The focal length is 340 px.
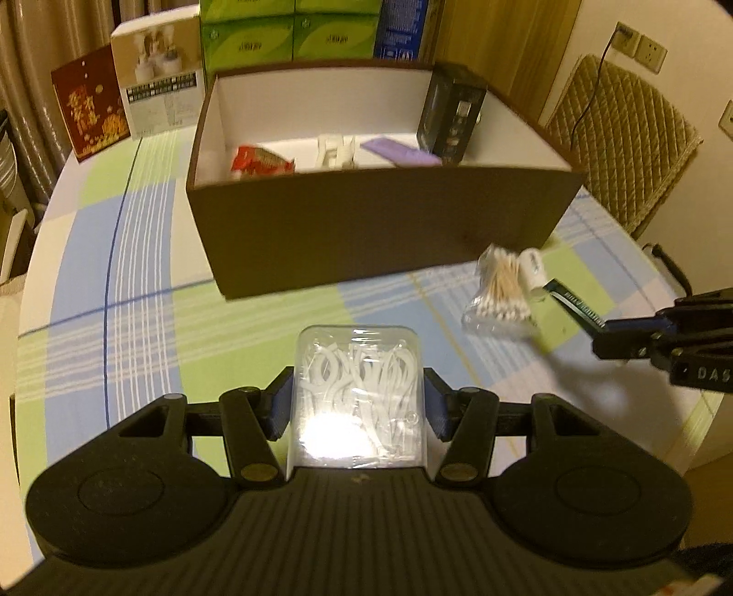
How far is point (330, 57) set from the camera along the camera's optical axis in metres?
0.437

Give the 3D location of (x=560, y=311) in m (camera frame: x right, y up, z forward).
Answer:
(0.204, -0.016, 0.313)

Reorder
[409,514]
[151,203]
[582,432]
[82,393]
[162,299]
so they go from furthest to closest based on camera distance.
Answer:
1. [151,203]
2. [162,299]
3. [82,393]
4. [582,432]
5. [409,514]

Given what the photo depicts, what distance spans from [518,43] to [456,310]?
2.755 ft

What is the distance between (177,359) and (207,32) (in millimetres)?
419

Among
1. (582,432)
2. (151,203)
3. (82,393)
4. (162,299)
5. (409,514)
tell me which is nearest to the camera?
(409,514)

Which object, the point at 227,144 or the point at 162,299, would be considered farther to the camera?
the point at 227,144

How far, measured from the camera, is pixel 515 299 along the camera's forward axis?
0.946 ft

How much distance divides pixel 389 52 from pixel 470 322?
46.7 centimetres

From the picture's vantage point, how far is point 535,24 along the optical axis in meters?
0.617

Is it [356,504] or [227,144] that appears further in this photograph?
[227,144]

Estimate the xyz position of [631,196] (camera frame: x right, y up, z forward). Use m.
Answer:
(0.722, 0.268, 0.685)

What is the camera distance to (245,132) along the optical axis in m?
0.388

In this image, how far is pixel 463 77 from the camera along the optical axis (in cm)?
32.4

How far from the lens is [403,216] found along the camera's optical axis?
0.827 feet

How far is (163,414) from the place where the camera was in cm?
8.1

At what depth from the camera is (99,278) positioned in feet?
0.888

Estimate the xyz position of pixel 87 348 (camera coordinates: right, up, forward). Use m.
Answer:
(-0.245, -0.046, 0.231)

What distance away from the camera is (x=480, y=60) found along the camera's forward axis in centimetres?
68.1

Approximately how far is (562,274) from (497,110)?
21.6 centimetres

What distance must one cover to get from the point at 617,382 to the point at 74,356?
51.7 cm

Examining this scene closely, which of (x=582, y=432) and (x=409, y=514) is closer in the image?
(x=409, y=514)

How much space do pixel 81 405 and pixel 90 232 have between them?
0.208 metres
